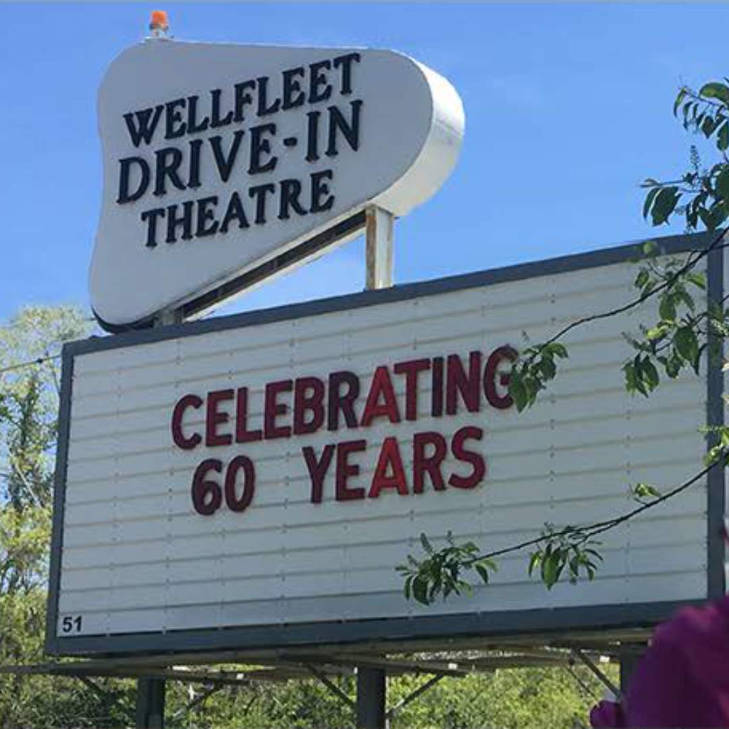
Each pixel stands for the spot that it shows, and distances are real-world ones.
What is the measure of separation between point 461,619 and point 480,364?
1961 mm

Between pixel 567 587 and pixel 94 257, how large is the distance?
6.54 meters

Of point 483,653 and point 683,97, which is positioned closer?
point 683,97

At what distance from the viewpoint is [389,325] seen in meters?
13.6

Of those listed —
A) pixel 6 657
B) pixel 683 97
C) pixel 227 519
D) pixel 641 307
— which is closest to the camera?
pixel 683 97

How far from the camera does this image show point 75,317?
144 feet

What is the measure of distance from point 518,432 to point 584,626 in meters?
1.57

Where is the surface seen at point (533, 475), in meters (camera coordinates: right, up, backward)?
(1.26, -0.83, -12.46)

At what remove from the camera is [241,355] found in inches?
572

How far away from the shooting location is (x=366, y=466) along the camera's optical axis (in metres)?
13.5

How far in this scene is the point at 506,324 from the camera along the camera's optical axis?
42.2ft

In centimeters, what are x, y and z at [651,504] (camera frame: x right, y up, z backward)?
(137, -67, -794)

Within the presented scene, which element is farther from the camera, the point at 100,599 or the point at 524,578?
the point at 100,599

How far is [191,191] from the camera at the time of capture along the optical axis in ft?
51.0

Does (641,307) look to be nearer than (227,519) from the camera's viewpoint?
Yes

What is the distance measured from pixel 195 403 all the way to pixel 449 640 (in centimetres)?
332

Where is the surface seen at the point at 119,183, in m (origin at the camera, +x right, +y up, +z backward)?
(-2.37, 1.75, -16.19)

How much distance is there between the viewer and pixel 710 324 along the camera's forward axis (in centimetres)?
729

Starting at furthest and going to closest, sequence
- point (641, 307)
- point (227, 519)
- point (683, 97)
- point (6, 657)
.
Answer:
point (6, 657) > point (227, 519) > point (641, 307) > point (683, 97)

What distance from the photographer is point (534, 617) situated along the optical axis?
12211 mm

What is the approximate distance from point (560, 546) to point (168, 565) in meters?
7.08

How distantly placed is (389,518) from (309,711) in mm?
15458

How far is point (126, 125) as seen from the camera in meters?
16.2
